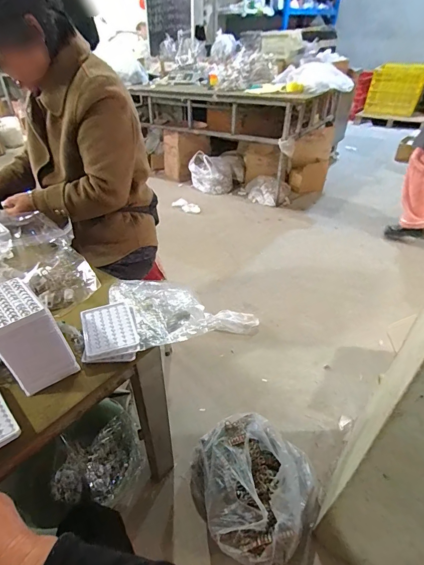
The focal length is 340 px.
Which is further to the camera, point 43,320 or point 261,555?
point 261,555

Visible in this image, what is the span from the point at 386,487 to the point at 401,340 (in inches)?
35.13

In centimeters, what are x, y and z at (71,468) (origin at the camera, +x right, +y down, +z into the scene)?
(-45.6, 60.4, 98.4)

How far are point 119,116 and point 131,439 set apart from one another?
924 mm

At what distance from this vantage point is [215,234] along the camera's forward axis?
2742mm

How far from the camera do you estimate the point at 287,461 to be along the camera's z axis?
3.064ft

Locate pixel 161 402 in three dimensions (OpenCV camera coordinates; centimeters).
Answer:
(-14.0, 33.9, 89.4)

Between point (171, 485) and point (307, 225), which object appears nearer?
point (171, 485)

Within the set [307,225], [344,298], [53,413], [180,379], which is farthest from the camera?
[307,225]

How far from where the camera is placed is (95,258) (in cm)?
111.8

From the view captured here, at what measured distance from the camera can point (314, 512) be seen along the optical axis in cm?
100.4

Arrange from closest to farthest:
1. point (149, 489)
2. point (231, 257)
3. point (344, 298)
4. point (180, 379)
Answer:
point (149, 489) < point (180, 379) < point (344, 298) < point (231, 257)

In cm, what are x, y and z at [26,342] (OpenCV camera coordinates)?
(-28.0, 9.2, 48.5)

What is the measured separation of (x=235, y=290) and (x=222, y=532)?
1383 millimetres

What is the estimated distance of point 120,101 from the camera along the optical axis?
0.984m

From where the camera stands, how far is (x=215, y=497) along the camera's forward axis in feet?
3.031

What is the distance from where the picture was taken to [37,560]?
0.836ft

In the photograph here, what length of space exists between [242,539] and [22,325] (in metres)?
0.853

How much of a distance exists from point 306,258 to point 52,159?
5.518ft

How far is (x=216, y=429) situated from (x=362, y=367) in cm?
77.4

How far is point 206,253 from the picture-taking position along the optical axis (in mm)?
2455

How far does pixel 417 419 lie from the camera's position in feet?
1.902

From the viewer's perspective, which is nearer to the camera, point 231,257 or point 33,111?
point 33,111
